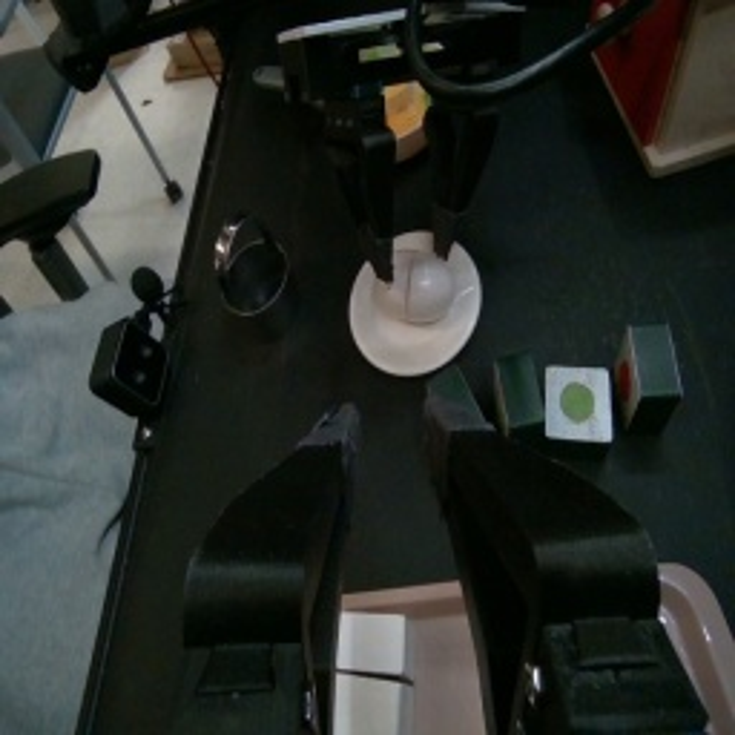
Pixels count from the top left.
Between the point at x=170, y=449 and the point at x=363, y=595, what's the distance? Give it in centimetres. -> Approx. 18.6cm.
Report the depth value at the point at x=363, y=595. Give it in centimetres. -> Approx. 26.1cm.
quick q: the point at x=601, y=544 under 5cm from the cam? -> No.
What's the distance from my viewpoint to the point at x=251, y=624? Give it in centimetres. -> Approx. 7.0cm.
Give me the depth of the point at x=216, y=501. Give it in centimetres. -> Approx. 32.8cm.
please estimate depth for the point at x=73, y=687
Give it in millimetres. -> Approx. 318mm.
